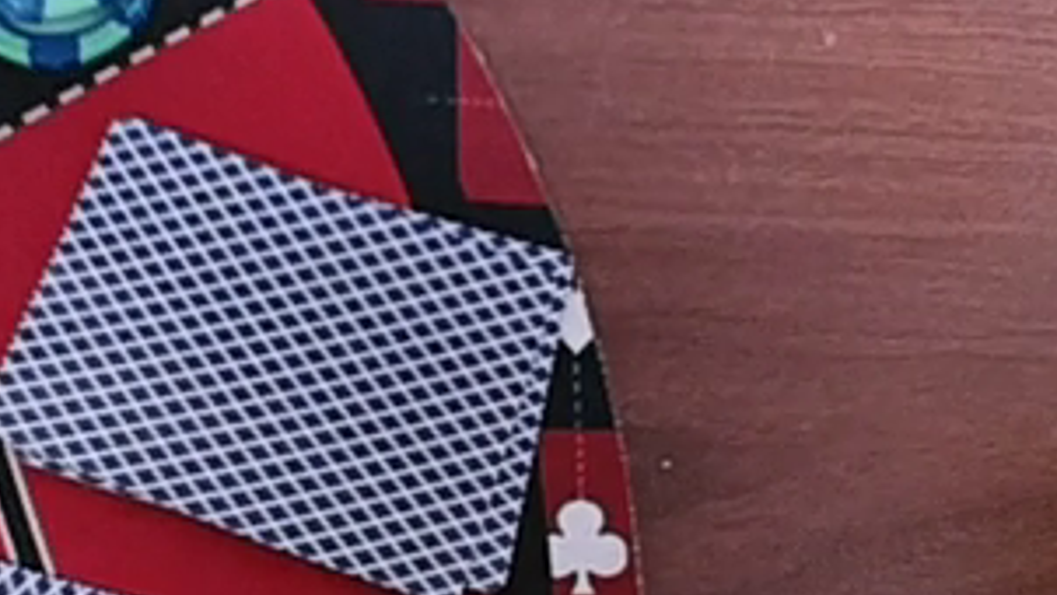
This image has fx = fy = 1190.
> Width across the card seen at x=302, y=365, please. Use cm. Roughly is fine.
I'd estimate 6 cm.
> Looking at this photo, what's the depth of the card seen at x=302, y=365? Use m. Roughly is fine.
Its depth is about 0.20 m.
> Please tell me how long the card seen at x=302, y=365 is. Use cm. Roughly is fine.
My estimate is 9 cm.
